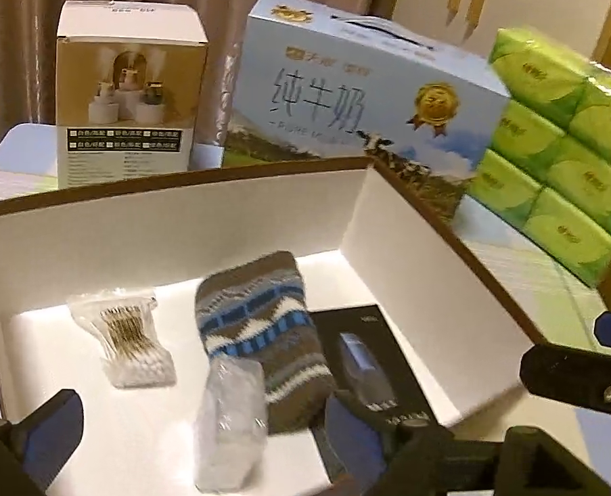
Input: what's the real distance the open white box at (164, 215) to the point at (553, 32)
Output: They're about 26.1 in apart.
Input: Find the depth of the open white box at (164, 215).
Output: Its depth is about 14.5 in.
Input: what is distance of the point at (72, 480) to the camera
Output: Looks like 10.8 in.
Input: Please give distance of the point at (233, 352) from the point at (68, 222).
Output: Just about 6.0 in.
